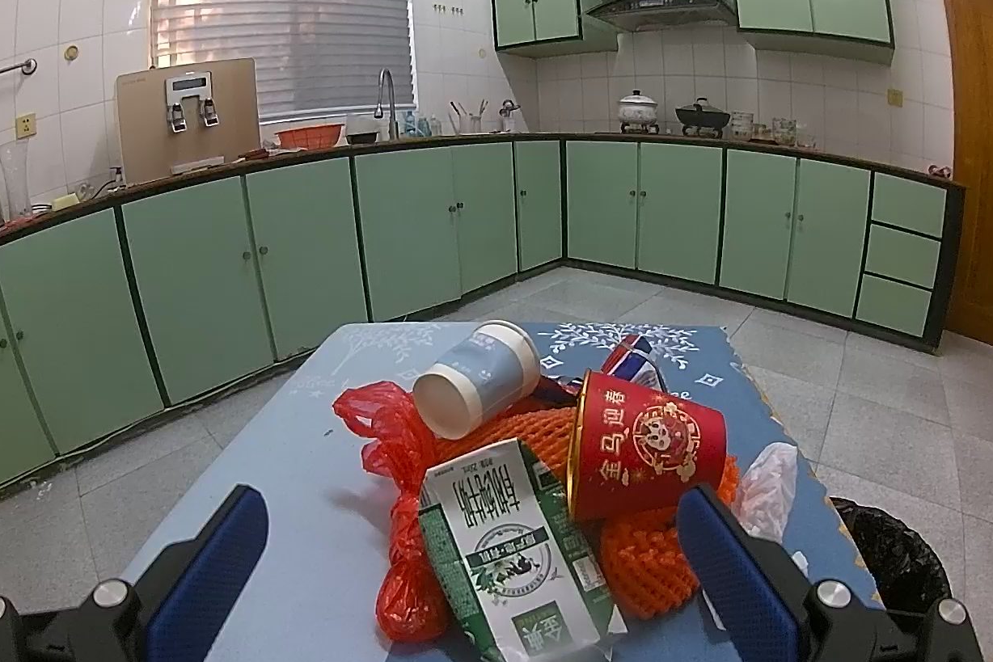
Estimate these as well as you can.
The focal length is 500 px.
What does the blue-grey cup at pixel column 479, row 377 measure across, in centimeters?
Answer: 5.6
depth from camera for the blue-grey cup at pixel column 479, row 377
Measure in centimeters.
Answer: 32.6
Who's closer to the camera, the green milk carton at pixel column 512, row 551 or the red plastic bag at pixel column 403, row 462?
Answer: green milk carton
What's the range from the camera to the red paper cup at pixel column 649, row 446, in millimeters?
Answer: 245
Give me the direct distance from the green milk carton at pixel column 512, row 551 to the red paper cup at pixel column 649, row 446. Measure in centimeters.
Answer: 9.6
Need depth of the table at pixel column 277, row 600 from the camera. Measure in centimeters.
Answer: 28.5
